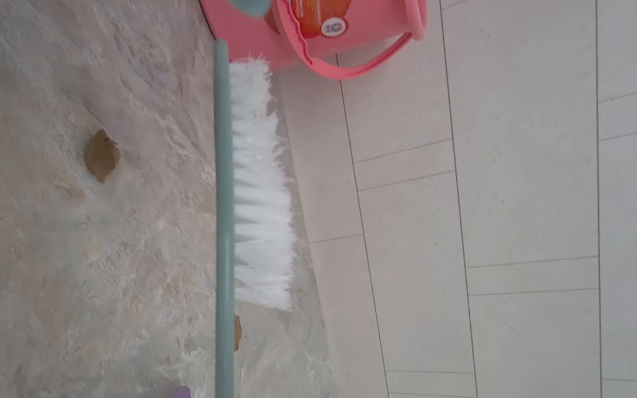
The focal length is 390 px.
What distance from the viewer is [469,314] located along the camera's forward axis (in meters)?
0.608

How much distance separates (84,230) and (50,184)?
33mm

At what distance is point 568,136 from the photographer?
0.543 m

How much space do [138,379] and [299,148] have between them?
42.4 cm

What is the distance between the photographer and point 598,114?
534 millimetres

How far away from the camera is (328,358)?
62.3 centimetres

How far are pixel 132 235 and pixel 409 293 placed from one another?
456 mm

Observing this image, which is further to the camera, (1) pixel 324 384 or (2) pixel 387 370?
(2) pixel 387 370

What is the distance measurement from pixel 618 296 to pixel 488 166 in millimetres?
207

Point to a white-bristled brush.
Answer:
[262, 187]

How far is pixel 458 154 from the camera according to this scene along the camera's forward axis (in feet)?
1.873

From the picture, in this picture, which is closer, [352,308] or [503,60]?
[503,60]

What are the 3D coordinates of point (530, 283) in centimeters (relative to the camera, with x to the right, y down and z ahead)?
(26.2, 10.8, 58.2)

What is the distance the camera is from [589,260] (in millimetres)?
562

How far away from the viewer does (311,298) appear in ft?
1.943

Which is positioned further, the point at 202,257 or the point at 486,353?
the point at 486,353

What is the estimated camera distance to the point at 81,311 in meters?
0.213

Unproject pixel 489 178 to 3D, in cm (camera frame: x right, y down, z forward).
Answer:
(20.0, -1.5, 56.9)
